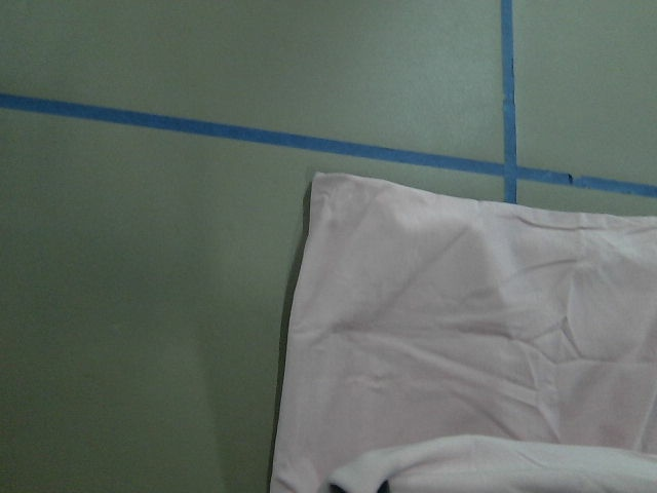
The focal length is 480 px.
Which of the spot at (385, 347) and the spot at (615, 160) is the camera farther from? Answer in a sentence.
The spot at (615, 160) lies farther out.

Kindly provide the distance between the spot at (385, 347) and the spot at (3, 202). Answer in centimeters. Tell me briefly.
Looks like 26.1 cm.

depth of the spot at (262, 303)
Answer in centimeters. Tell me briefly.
Approximately 31.0 cm.

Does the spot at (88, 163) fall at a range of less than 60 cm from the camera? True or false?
true

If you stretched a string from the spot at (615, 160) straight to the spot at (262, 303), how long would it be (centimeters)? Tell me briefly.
Best guess: 29.3 cm.

